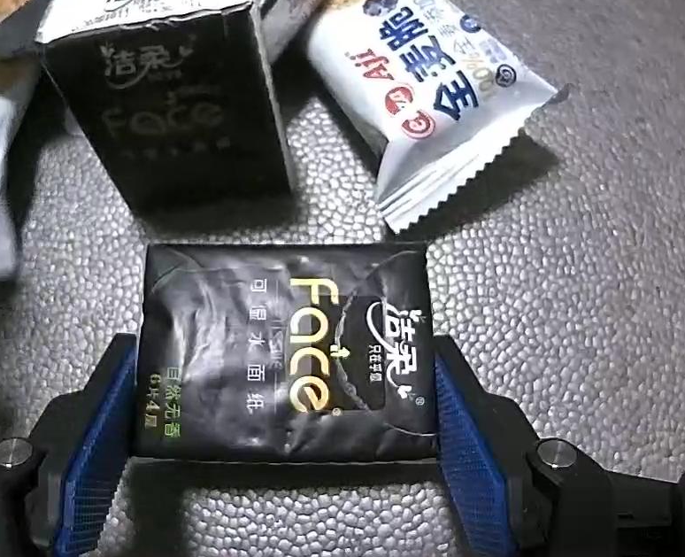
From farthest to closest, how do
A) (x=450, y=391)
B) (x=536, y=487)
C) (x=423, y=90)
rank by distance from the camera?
(x=423, y=90) > (x=450, y=391) > (x=536, y=487)

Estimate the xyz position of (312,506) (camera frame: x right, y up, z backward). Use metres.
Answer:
(-0.006, -0.053, -0.118)

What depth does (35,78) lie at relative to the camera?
140 millimetres

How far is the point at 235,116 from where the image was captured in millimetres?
113

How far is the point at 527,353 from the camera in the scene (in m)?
0.127

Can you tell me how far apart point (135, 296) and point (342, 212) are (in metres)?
0.058

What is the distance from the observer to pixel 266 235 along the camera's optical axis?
0.139 meters

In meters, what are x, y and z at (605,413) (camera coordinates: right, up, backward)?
(0.065, -0.035, -0.121)

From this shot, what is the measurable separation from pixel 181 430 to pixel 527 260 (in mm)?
92

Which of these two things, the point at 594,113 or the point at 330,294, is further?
the point at 594,113

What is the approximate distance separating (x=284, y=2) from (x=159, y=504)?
0.419 ft

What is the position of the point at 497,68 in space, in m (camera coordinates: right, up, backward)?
(0.039, 0.049, -0.121)

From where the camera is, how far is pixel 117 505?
0.385 feet

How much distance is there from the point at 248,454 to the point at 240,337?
23 millimetres

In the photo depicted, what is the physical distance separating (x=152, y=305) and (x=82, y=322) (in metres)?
0.041

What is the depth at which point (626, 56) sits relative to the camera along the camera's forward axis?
0.513ft

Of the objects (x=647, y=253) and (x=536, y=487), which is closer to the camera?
(x=536, y=487)

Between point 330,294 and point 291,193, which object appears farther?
point 291,193

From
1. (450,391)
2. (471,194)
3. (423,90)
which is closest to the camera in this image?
(450,391)

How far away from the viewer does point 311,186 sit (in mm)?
144

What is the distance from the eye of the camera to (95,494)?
7.9cm

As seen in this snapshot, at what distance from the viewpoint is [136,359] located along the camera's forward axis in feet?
0.344

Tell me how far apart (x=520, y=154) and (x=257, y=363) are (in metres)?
0.093
